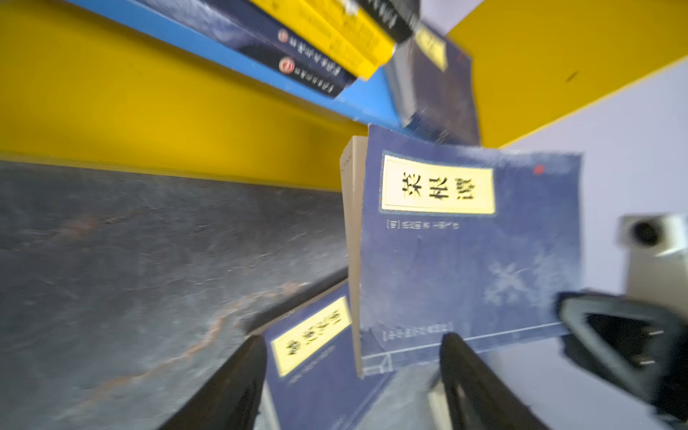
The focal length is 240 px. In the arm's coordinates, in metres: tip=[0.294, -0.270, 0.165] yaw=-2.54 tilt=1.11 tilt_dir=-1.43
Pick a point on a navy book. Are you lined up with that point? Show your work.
Navy book: pixel (462, 221)
Going straight down, the gripper lands at: (217, 347)
Offset right in the picture ~ 0.089 m
Offset up in the picture ~ 0.072 m
Picture right, in the arm's axes = (cos(yaw), sin(yaw)) = (cos(-2.54), sin(-2.54)) = (-0.824, -0.566)
Picture up, in the arm's axes = (-sin(yaw), cos(yaw)) = (0.566, -0.824)
Move = offset right * picture right + offset up * picture up = 0.089 * (-0.824, -0.566) + 0.072 * (0.566, -0.824) = (-0.033, -0.110) m
Goal = tip + move = (0.294, -0.270) + (-0.033, -0.110) = (0.261, -0.380) m
Length of the move = sqrt((-0.033)**2 + (-0.110)**2) = 0.115 m
Lined up (within 0.02 m)? 0.115 >= 0.02, so no
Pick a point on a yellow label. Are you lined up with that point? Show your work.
Yellow label: pixel (306, 338)
Going straight down, the gripper lands at: (217, 347)
Offset right in the picture ~ 0.077 m
Offset up in the picture ~ 0.006 m
Picture right, in the arm's axes = (cos(yaw), sin(yaw)) = (cos(-2.54), sin(-2.54)) = (-0.824, -0.566)
Picture up, in the arm's axes = (-sin(yaw), cos(yaw)) = (0.566, -0.824)
Move = offset right * picture right + offset up * picture up = 0.077 * (-0.824, -0.566) + 0.006 * (0.566, -0.824) = (-0.060, -0.049) m
Goal = tip + move = (0.294, -0.270) + (-0.060, -0.049) = (0.234, -0.319) m
Length of the move = sqrt((-0.060)**2 + (-0.049)**2) = 0.077 m
Lined up (within 0.02 m)? 0.077 >= 0.02, so no
